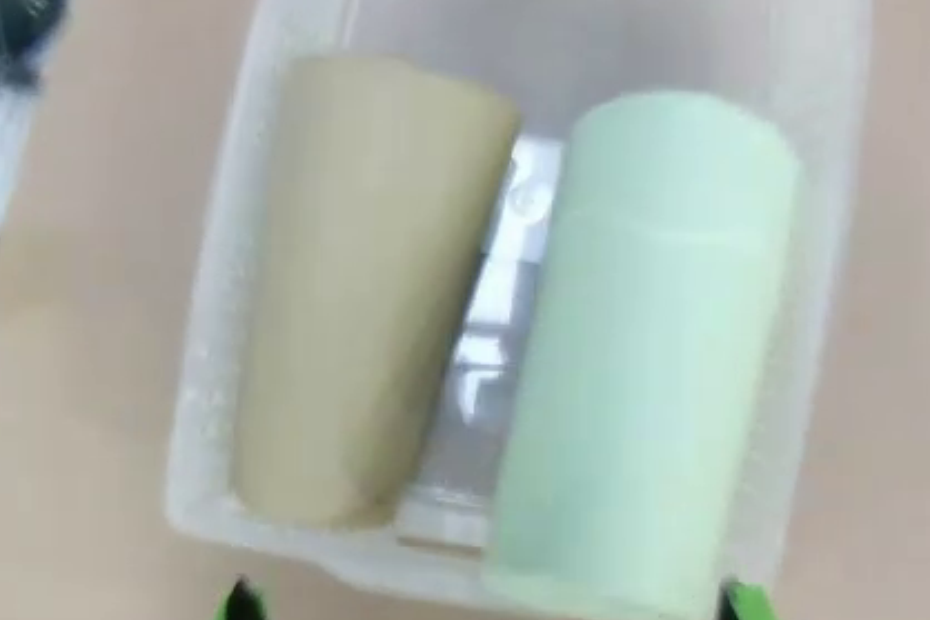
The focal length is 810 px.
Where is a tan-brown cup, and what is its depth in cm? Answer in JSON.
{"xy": [388, 150], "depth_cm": 24.3}
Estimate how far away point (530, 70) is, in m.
0.346
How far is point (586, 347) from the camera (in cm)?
23.8
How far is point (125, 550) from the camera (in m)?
0.339
